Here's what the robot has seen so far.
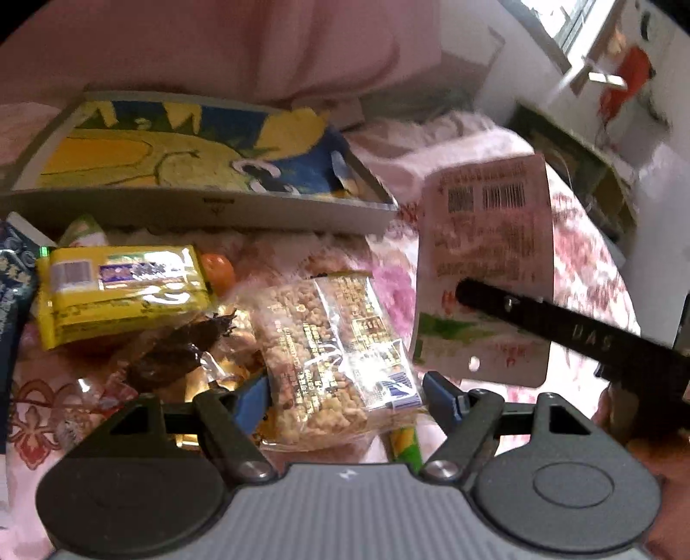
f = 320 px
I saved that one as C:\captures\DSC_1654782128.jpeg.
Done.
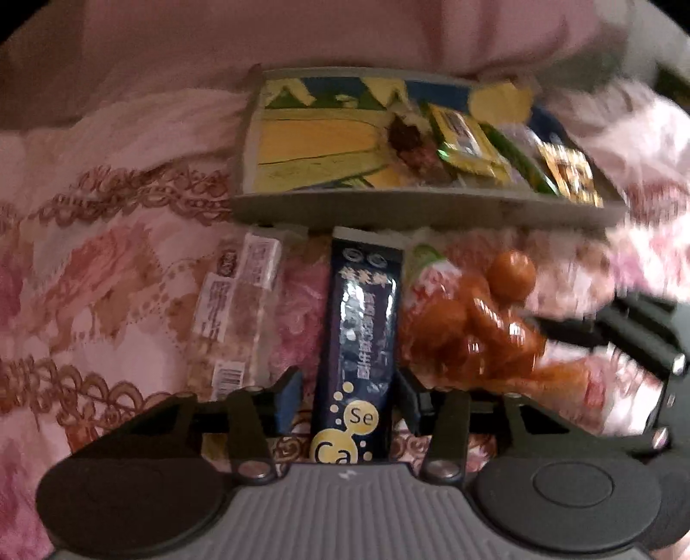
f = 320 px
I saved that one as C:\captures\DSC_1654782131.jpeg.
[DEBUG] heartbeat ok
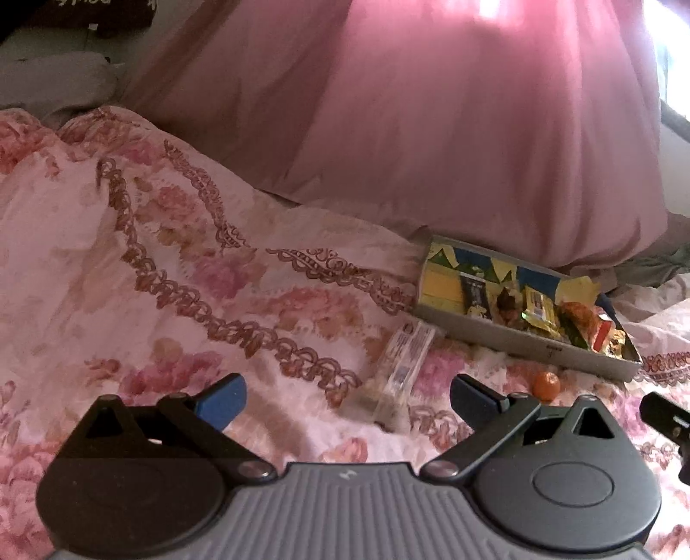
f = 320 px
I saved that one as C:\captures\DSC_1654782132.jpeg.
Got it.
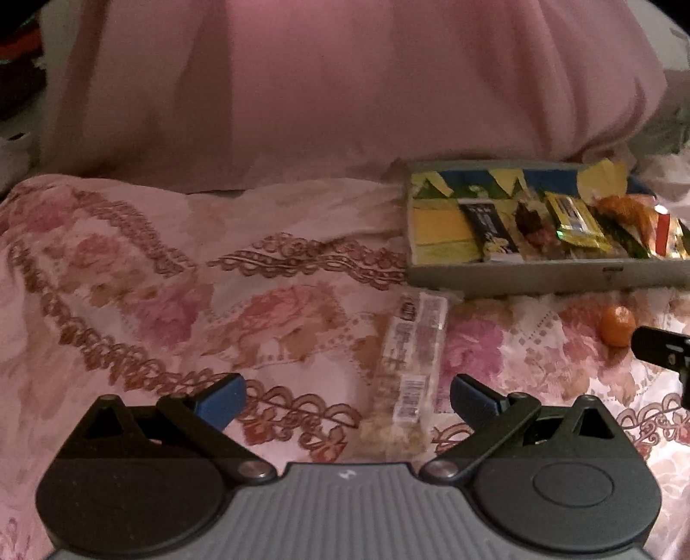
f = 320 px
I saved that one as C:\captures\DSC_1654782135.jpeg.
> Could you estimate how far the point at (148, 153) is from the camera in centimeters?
62.9 centimetres
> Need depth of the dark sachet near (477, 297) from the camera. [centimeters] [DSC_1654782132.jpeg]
43.2 centimetres
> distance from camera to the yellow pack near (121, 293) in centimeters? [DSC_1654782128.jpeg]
13.5 centimetres
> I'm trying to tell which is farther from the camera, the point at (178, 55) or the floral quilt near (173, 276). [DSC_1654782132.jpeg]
the point at (178, 55)
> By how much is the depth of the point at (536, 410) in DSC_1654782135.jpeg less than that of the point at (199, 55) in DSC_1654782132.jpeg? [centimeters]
47.8 centimetres
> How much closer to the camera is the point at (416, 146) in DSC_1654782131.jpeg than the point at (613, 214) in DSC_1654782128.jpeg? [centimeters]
65.6 centimetres
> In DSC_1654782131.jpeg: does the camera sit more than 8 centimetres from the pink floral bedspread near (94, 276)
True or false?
true
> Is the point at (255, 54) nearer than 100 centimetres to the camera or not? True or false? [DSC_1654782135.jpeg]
true
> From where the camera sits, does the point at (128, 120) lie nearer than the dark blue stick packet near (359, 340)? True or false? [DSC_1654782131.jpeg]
false
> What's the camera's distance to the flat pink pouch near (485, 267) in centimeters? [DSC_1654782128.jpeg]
18.5 centimetres
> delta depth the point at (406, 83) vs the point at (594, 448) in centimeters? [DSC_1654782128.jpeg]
59.8 centimetres
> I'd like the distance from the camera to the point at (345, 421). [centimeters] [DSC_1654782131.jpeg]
13.0 centimetres
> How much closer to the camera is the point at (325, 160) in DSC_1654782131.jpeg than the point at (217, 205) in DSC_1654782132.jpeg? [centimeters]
23.2 centimetres
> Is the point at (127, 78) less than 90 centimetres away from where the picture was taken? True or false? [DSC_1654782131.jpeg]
true
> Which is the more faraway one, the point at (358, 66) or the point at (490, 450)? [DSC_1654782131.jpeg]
the point at (358, 66)
